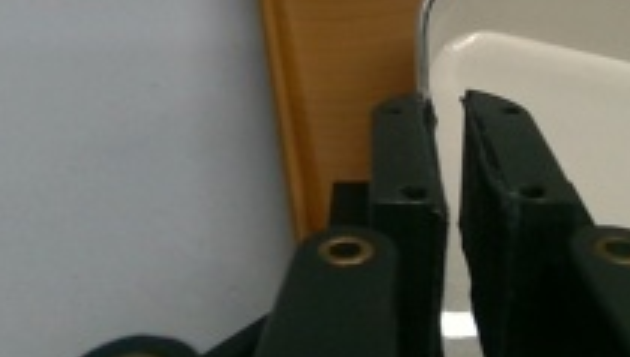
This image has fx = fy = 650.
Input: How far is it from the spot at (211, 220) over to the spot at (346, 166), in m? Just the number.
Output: 0.030
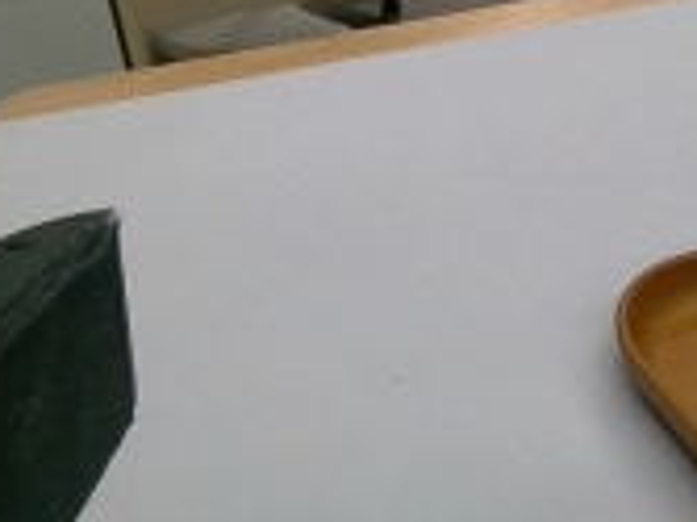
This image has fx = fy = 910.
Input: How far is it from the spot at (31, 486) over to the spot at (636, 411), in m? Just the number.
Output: 0.167
